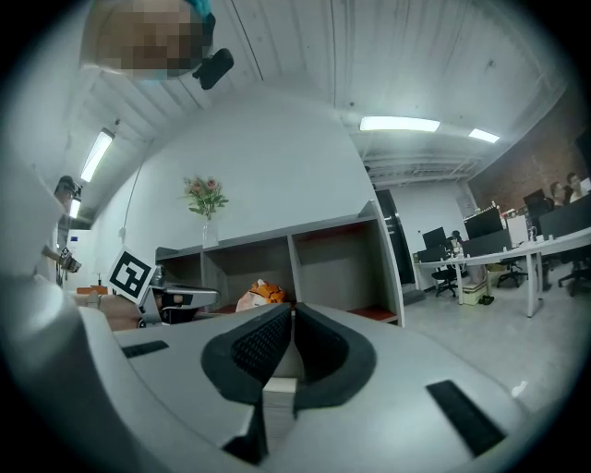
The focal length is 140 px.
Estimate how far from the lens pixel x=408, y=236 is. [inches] 110.1 in
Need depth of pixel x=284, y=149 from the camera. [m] 0.632 m
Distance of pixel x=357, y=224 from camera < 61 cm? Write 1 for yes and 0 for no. 1
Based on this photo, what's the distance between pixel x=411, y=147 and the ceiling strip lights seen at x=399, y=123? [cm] 138.6 cm
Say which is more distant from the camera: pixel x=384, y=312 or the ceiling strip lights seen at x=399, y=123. the ceiling strip lights seen at x=399, y=123
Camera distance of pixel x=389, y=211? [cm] 310.9 cm
